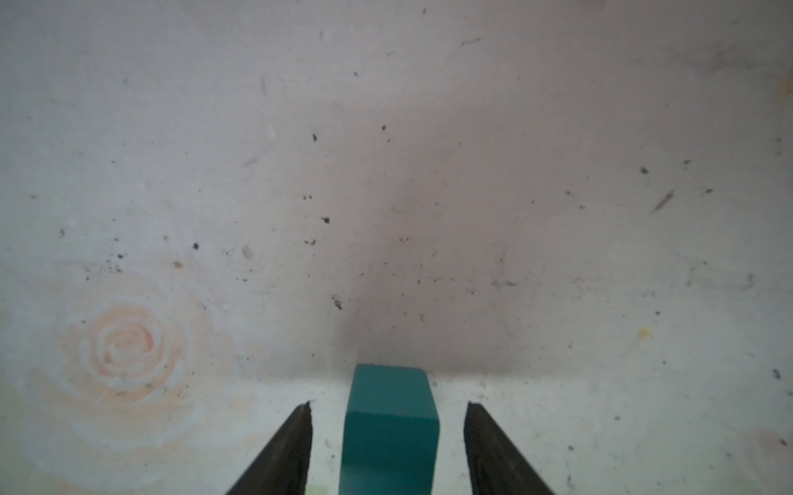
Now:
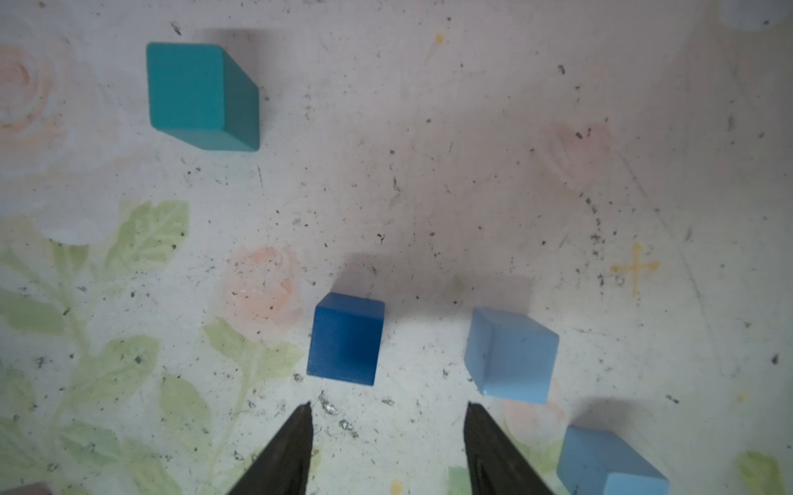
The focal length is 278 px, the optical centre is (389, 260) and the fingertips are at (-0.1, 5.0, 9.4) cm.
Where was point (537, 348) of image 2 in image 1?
out of view
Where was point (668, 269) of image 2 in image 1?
out of view
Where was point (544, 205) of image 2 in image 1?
out of view
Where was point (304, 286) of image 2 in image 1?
out of view
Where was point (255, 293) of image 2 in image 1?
out of view
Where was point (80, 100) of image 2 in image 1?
[212, 372]
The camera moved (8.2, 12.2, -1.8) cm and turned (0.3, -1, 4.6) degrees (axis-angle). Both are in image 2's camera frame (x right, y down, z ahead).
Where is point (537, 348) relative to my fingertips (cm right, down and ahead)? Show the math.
Same point in image 1: out of view, so can't triangulate
Depth ≈ 12.2 cm
Right of the camera ≈ 6.5 cm
Down from the camera ≈ 3.6 cm
From the fingertips = (right, down, depth) − fingertips = (6.5, 3.6, 12.2) − (-0.1, 5.0, 9.4) = (6.6, -1.4, 2.8) cm
Between the fingers? no
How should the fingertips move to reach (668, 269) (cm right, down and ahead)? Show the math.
Same point in image 1: out of view, so can't triangulate
Depth ≈ 14.8 cm
Right of the camera = (x − centre x) × depth / focal length = (668 − 389) × 14.8 / 278 = 14.9 cm
Down from the camera = (y − centre y) × depth / focal length = (269 − 260) × 14.8 / 278 = 0.5 cm
From the fingertips = (right, down, depth) − fingertips = (14.9, 0.5, 14.8) − (-0.1, 5.0, 9.4) = (15.0, -4.5, 5.4) cm
Between the fingers? no
